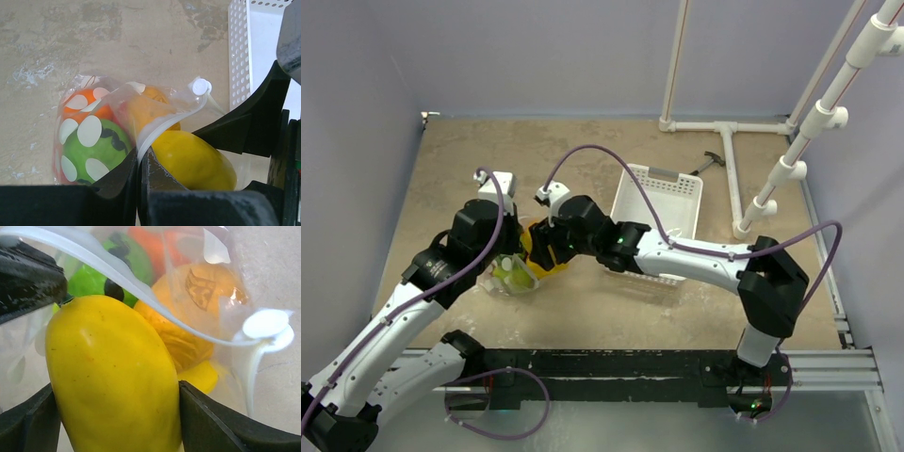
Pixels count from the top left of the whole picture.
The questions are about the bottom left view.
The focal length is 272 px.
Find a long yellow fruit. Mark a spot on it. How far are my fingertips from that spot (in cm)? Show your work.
Where the fingertips would meet: pixel (120, 385), depth: about 14.8 cm
Long yellow fruit: pixel (117, 384), depth: about 10.1 cm
Forward = object depth - fingertip depth = 10.1 - 14.8 = -4.7 cm
Right of the fingertips: about -0.1 cm
Down from the fingertips: about -0.9 cm
Distance = sqrt(forward^2 + right^2 + down^2) = sqrt((-4.7)^2 + (-0.1)^2 + (-0.9)^2) = 4.8 cm
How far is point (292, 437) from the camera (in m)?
0.069
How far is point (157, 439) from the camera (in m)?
0.114
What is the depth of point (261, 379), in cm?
25.8
